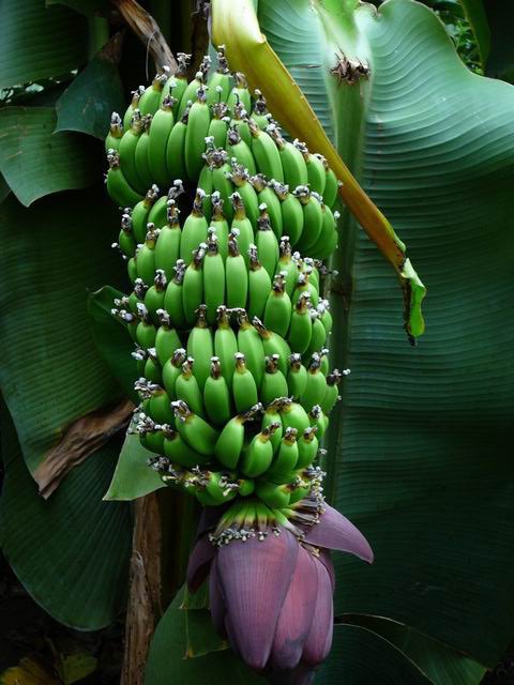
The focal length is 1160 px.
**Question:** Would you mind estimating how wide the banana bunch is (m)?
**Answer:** 0.29

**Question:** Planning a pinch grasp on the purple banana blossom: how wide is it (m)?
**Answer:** 0.20

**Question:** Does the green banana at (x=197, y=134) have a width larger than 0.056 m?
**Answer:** Nope.

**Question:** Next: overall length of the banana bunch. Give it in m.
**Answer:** 0.62

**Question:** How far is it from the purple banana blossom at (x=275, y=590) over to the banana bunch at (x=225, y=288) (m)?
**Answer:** 0.39

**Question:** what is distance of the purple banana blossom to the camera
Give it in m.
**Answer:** 1.46

